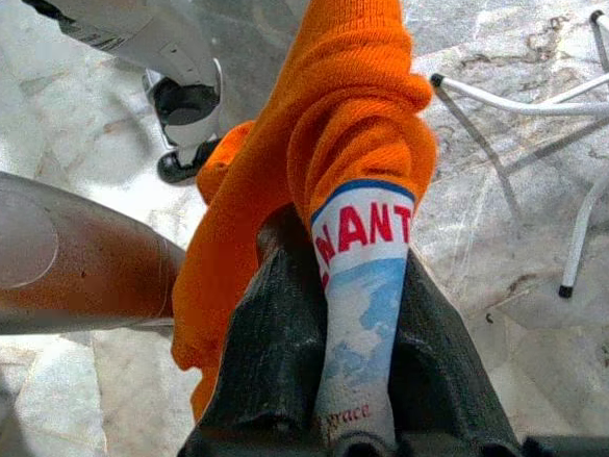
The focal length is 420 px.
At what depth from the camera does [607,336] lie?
0.965 metres

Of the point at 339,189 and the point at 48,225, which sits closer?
the point at 339,189

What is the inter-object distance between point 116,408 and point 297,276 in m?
0.834

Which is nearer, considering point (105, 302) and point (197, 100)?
point (105, 302)

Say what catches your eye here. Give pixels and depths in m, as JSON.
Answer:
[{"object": "orange garment", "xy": [354, 92], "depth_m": 0.072}]

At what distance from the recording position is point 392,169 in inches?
2.57

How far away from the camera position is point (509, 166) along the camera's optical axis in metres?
1.011

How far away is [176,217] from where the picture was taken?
0.855 metres

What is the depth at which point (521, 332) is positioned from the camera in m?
0.933

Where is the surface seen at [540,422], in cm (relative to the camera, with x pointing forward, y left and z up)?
(90.6, -50.7, -41.5)

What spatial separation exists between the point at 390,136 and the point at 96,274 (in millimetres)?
242

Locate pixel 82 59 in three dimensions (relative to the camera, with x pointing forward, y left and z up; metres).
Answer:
(0.892, 0.479, 0.364)

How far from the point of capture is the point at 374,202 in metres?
0.062

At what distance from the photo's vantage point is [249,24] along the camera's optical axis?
3.173ft

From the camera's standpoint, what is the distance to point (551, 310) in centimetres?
95.4

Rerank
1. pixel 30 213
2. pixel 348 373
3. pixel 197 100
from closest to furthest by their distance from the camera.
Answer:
1. pixel 348 373
2. pixel 30 213
3. pixel 197 100

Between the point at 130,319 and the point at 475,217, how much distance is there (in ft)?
2.775

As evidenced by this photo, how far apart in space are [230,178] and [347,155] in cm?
4.2
